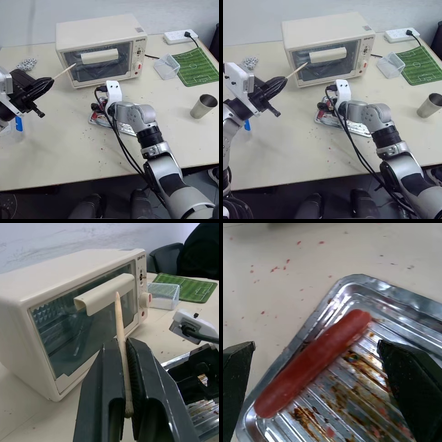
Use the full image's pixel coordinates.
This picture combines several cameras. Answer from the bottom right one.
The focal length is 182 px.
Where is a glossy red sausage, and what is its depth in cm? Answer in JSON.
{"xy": [316, 360], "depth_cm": 12.0}
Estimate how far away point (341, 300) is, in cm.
14.4
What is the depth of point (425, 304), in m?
0.117
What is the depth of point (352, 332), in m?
0.122
